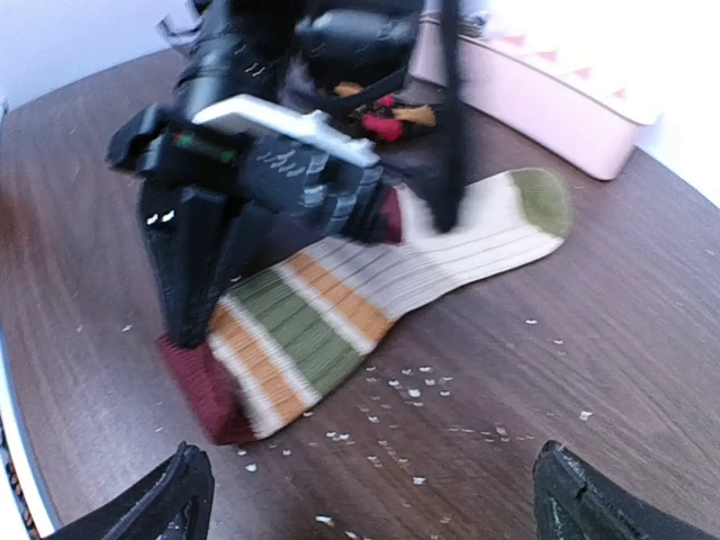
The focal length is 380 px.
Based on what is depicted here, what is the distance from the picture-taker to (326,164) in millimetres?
125

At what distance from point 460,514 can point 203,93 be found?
235 mm

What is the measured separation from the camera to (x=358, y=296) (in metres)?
0.217

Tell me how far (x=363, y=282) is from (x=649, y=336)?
21.2 cm

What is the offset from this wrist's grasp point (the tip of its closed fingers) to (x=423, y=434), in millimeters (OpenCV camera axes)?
(26, 27, 80)

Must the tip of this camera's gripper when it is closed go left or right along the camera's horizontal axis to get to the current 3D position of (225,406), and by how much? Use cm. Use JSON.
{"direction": "left", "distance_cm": 6.3}

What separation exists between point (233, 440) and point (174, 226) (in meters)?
0.101

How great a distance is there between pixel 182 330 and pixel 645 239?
1.263ft

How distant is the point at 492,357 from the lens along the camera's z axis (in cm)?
20.4

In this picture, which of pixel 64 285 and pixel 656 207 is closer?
pixel 64 285

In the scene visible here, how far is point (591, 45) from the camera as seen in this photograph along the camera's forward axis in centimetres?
44.2

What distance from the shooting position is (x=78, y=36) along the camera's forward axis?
417mm

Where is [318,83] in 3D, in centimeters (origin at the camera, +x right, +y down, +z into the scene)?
(-2.6, -10.2, 19.4)

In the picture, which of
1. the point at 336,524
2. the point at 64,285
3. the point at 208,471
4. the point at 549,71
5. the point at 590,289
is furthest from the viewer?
the point at 549,71

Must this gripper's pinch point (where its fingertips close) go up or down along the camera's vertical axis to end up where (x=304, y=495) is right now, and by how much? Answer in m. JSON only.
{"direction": "down", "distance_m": 0.047}

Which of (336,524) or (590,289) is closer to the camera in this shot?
(336,524)

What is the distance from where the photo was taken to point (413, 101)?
16.64 inches

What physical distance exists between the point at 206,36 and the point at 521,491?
11.36 inches

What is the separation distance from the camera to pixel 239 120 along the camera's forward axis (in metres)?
0.140

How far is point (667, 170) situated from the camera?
422 millimetres

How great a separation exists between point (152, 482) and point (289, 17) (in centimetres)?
22.6

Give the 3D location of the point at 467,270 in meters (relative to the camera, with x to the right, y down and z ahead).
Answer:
(0.067, 0.002, 0.244)

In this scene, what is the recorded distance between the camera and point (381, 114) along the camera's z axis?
1.091 feet

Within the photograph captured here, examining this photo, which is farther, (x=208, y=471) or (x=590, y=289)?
(x=590, y=289)

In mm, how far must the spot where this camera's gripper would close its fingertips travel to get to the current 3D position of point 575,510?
53

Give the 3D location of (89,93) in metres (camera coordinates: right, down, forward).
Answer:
(-0.405, -0.255, 0.418)

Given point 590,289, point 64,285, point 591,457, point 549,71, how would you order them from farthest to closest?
point 549,71
point 590,289
point 64,285
point 591,457
